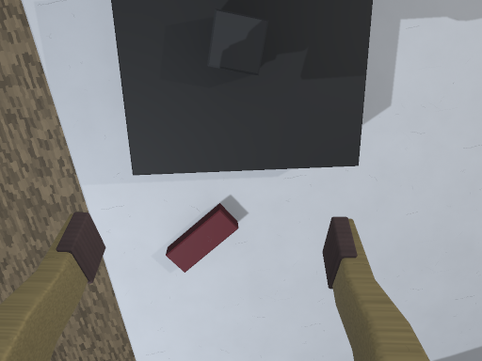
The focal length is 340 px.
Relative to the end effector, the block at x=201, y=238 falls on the left.
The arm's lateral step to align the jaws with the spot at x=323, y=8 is 6 cm right.
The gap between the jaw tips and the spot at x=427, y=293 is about 35 cm.
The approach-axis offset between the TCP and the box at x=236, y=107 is 12 cm.
